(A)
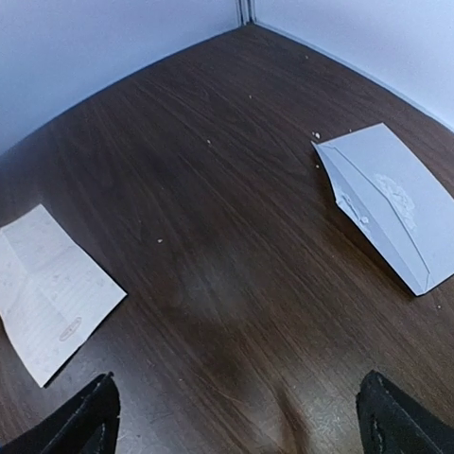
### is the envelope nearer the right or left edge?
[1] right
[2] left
1

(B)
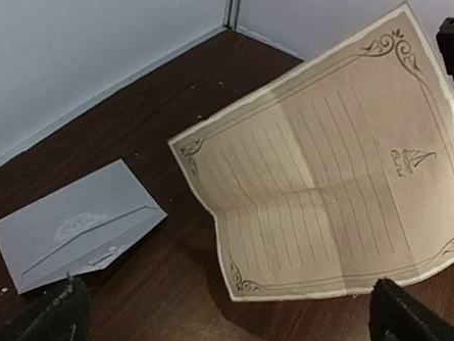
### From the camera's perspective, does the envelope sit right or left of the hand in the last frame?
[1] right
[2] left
2

